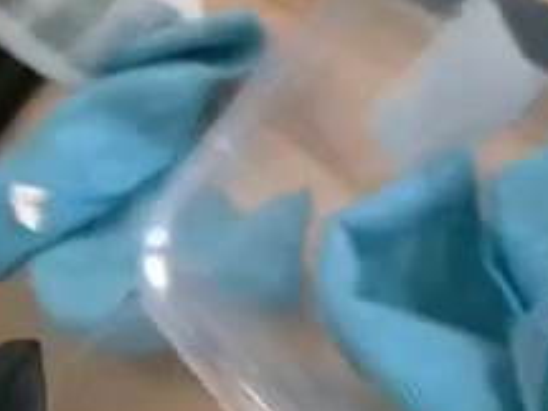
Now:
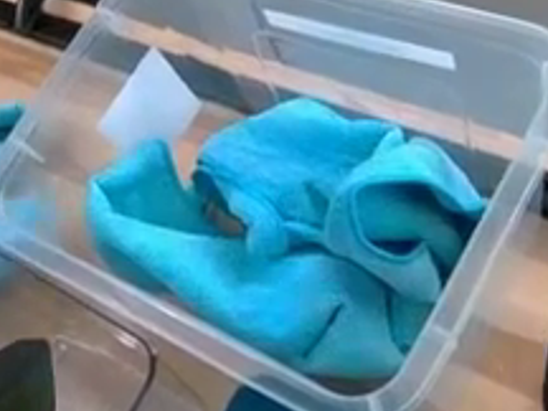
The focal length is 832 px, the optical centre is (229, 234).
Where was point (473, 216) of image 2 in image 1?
out of view
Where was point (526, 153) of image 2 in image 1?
out of view
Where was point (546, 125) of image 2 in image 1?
out of view
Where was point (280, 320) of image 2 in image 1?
out of view
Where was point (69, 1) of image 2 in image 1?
out of view
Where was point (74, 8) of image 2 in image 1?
out of view
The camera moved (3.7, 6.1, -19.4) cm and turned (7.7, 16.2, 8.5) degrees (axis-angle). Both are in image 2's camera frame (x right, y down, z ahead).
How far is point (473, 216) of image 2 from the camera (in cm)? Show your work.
In image 1: out of view, so can't triangulate
Estimated depth ≈ 37.7 cm
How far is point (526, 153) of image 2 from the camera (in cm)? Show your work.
In image 1: out of view, so can't triangulate
Estimated depth ≈ 32.7 cm
